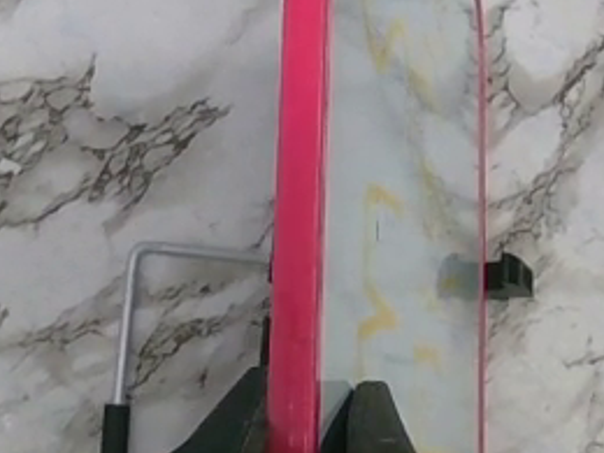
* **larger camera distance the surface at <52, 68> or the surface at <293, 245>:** surface at <52, 68>
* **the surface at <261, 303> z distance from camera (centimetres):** 38.0
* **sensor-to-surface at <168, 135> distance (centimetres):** 38.3
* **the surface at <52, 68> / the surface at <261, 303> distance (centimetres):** 12.7
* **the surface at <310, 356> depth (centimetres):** 11.4
